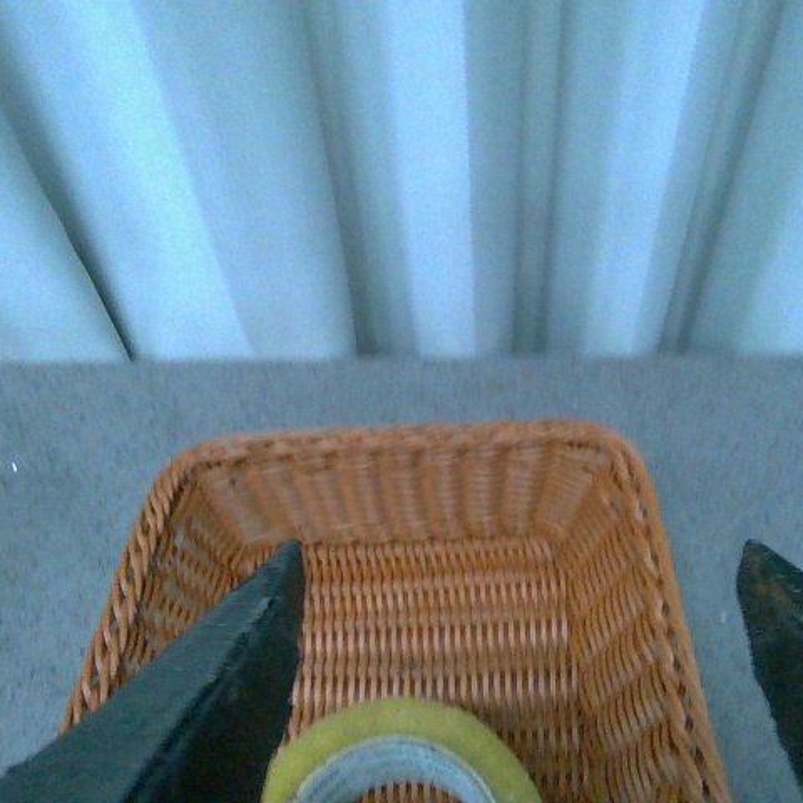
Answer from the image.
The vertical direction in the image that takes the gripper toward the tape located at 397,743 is down.
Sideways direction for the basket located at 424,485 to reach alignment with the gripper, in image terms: right.
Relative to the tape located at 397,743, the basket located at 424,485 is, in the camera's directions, 0.5 centimetres to the right, 8.4 centimetres up and 10.2 centimetres forward.
